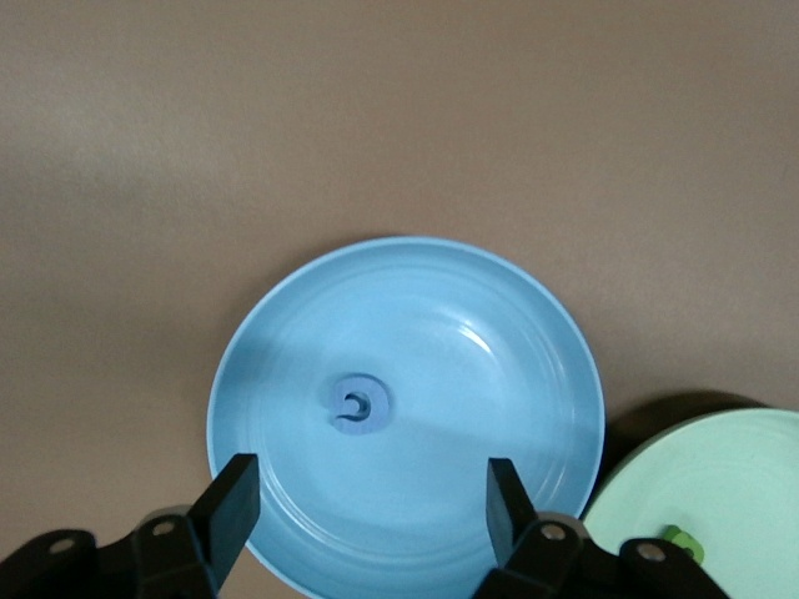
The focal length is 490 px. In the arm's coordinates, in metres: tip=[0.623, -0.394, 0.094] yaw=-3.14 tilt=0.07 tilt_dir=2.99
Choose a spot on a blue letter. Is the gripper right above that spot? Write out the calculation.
Blue letter: at (361, 403)
Where the gripper would land: (371, 409)
Error right in the picture ≈ -0.006 m
Error up in the picture ≈ 0.002 m
Picture right, in the arm's axes = (cos(yaw), sin(yaw)) = (cos(-3.14), sin(-3.14)) = (-1.000, -0.002)
Picture up, in the arm's axes = (-sin(yaw), cos(yaw)) = (0.002, -1.000)
Move = error right × picture right + error up × picture up = -0.006 × (-1.000, -0.002) + 0.002 × (0.002, -1.000) = (0.006, -0.002) m
Goal = tip + move = (0.623, -0.394) + (0.006, -0.002) = (0.629, -0.396) m
Length of the move = √(0.006² + (-0.002)²) = 0.006 m
Lined up (within 0.02 m)? 0.006 < 0.02, so yes
